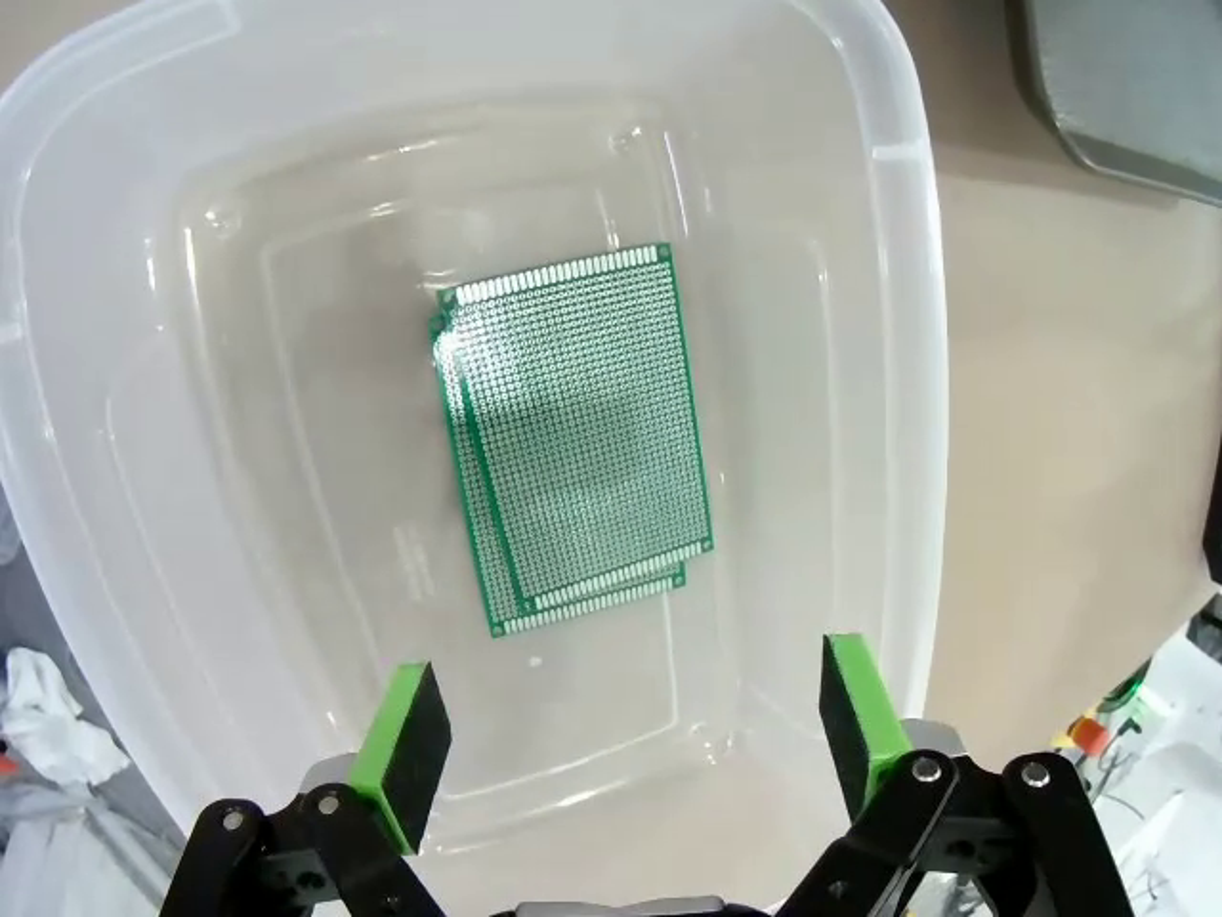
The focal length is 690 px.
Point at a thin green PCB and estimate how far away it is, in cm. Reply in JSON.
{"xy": [569, 352], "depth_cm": 22.9}
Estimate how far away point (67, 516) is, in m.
0.111
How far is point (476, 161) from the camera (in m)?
0.201
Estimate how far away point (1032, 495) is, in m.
0.340
